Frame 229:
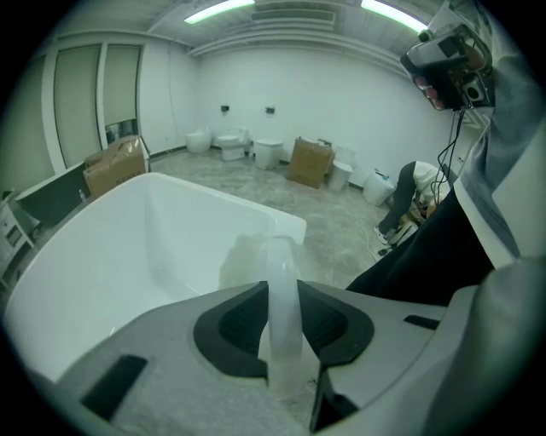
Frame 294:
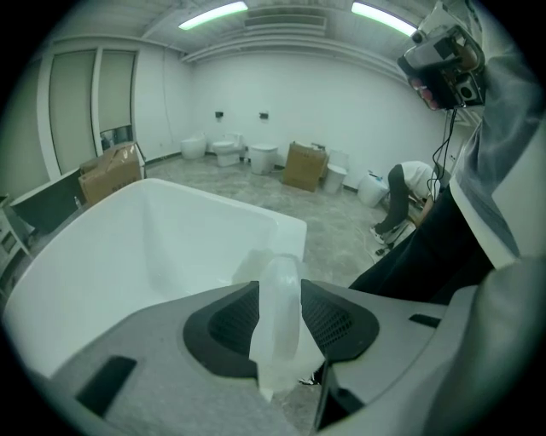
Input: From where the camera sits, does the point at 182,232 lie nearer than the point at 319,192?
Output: Yes.
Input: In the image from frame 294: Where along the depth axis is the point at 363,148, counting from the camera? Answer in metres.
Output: 2.09 m.
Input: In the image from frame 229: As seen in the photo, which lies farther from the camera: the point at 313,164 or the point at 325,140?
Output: The point at 325,140.
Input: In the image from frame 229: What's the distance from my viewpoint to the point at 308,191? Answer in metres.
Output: 1.90 m.
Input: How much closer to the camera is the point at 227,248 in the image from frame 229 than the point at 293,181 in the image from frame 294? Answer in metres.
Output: 1.66 m.
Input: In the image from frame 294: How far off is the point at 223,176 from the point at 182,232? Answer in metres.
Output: 1.77 m.
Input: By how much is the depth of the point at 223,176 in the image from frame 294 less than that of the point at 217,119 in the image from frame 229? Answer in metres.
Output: 0.51 m.
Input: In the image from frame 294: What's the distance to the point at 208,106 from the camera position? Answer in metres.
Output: 2.26 m.
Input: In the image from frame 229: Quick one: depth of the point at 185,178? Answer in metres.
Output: 1.57 m.
